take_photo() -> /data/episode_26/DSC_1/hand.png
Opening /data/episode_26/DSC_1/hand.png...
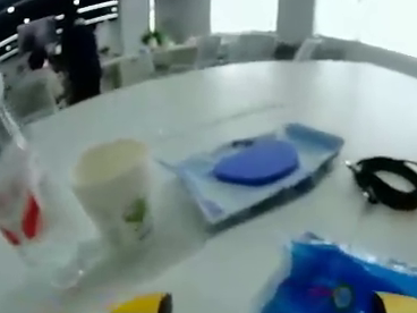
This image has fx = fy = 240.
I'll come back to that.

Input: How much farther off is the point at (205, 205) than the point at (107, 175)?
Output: 3.6 cm
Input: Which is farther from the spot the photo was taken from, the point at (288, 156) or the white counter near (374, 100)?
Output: the white counter near (374, 100)
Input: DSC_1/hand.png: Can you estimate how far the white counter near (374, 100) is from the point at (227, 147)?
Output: 51.2 cm
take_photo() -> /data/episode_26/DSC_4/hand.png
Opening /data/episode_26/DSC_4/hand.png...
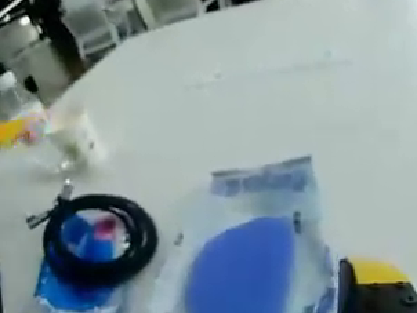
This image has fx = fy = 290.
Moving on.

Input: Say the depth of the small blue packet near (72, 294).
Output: 21.0 cm
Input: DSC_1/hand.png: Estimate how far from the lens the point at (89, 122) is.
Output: 54.8 cm
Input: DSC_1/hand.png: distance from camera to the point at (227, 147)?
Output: 32.6 cm
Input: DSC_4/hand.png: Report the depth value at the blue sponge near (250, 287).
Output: 19.3 cm
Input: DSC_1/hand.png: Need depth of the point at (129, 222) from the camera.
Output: 17.4 cm
